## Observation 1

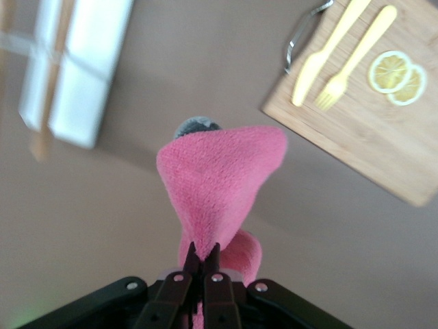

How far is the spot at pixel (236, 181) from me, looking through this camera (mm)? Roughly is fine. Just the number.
156
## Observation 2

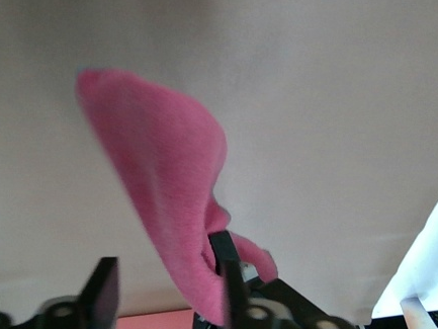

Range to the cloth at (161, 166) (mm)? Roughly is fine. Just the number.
201
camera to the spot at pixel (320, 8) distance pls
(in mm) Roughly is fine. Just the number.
418
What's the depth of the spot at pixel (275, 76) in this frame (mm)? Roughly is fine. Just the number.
478
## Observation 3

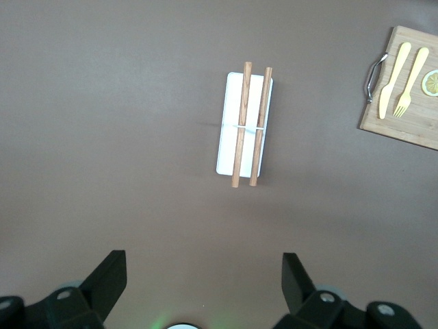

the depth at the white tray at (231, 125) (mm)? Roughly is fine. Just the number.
624
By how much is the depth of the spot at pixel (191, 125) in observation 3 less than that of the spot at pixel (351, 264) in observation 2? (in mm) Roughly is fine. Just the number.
276
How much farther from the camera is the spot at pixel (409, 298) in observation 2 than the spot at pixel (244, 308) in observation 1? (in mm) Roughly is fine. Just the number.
1025
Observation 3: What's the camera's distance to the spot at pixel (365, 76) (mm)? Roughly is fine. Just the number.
622
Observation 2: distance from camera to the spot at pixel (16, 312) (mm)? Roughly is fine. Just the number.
888
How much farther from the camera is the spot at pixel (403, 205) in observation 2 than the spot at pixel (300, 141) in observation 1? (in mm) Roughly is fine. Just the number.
316
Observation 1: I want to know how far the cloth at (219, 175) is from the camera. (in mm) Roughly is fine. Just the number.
154
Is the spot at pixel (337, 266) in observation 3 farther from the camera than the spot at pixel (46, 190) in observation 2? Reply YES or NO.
YES
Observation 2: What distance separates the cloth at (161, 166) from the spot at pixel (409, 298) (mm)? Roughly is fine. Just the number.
1147
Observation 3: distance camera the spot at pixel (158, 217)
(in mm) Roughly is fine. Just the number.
674
